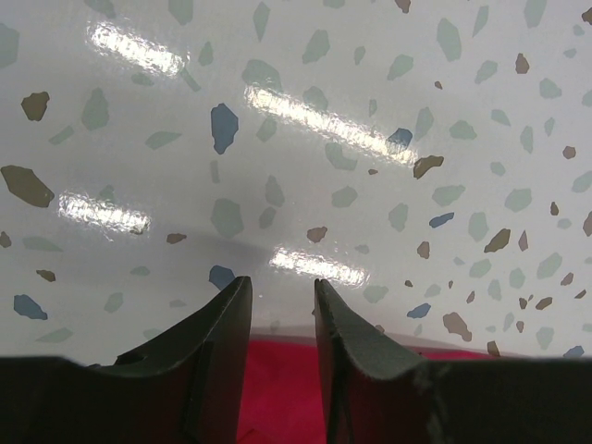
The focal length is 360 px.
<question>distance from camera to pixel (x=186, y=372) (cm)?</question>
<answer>Looks like 6.3 cm.</answer>
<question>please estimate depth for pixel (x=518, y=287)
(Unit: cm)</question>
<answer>It's 23.5 cm away.</answer>
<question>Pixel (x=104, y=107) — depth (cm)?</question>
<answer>Pixel (x=104, y=107) sits about 14.9 cm away.</answer>
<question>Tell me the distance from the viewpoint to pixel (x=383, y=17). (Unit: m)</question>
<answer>It's about 0.168 m away.</answer>
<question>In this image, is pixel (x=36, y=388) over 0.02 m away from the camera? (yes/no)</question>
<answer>yes</answer>
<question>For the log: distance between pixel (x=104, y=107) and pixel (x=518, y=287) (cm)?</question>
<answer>They're about 25.7 cm apart.</answer>
